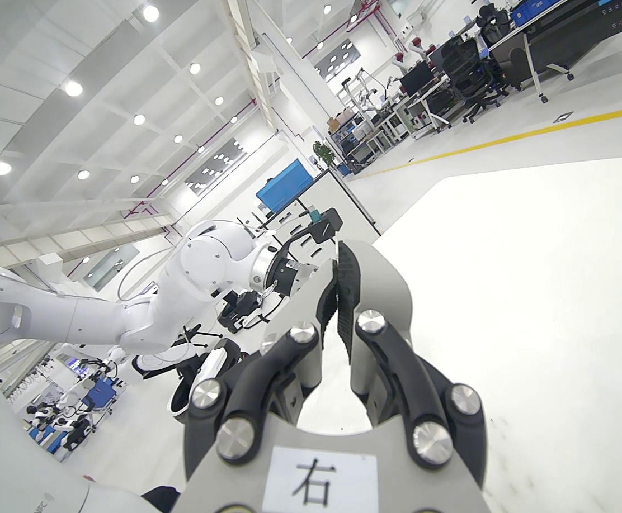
the surface at (191, 180) depth = 21 ft
spatial distance the surface at (63, 29) to the surface at (241, 207) = 13 ft
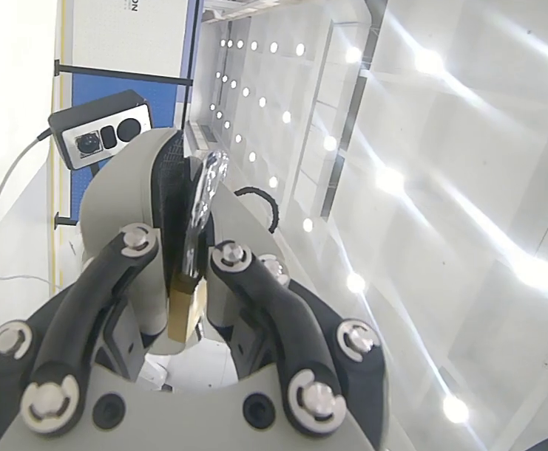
the surface at (534, 237) depth = 19 ft
spatial distance the surface at (439, 65) to the surface at (433, 374) = 18 ft
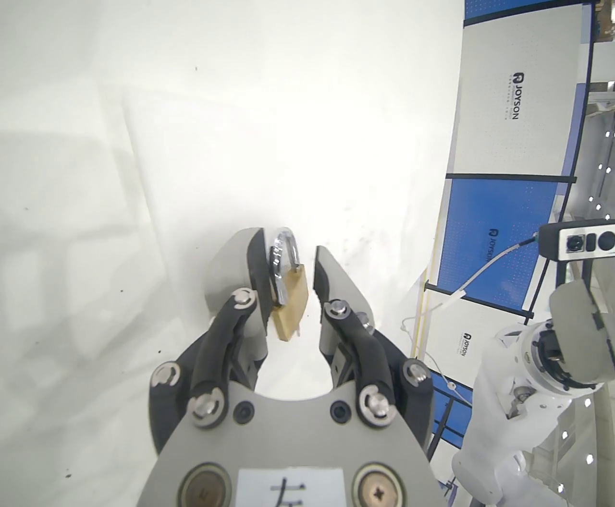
the surface at (401, 233) depth = 1 ft
spatial distance the surface at (454, 248) to the surface at (273, 46) = 10 ft
